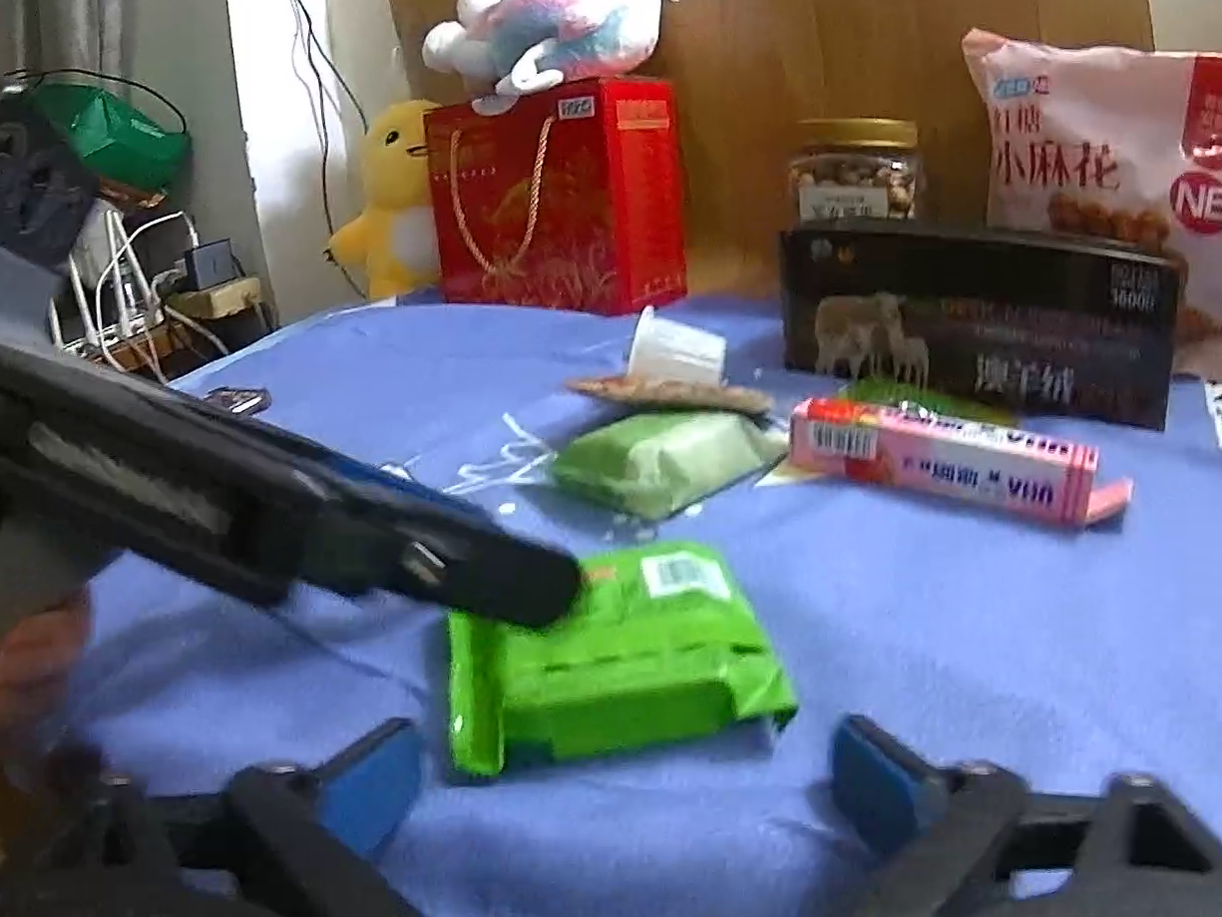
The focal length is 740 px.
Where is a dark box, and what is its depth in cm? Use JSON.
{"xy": [1000, 318], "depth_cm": 30.8}
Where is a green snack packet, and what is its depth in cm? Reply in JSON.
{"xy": [661, 652], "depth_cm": 16.8}
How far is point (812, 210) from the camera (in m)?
0.467
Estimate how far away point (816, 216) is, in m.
0.467
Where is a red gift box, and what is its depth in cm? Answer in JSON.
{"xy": [556, 202], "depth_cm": 54.7}
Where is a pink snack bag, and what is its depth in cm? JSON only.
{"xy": [1110, 143], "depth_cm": 34.2}
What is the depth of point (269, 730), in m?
0.183
